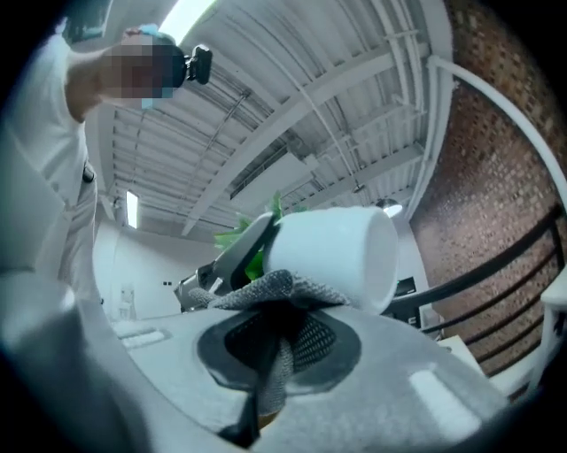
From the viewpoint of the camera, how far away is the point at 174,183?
79.81 inches

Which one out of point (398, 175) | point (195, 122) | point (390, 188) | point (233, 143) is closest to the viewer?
point (195, 122)

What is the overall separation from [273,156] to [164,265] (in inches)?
144.38

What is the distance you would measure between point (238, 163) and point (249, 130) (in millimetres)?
461

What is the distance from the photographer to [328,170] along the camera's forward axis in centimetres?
241.1

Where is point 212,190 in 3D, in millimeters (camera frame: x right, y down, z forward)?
(-1198, -630, 2020)

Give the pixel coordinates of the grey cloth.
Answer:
[270, 296]

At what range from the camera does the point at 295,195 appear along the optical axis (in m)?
3.059

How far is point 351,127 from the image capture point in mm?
1474

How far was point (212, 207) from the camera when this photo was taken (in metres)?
2.935

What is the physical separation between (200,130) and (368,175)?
2.956 meters

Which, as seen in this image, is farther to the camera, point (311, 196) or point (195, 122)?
point (311, 196)

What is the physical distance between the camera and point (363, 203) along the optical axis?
3.870 m

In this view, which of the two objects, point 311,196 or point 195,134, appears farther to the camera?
point 311,196

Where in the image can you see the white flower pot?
(342, 252)

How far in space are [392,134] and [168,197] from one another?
4512 millimetres

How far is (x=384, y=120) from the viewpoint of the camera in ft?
4.667

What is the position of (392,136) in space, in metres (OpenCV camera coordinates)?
(1.890, -1.622, 1.702)

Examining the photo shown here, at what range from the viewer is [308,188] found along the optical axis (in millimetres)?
2854
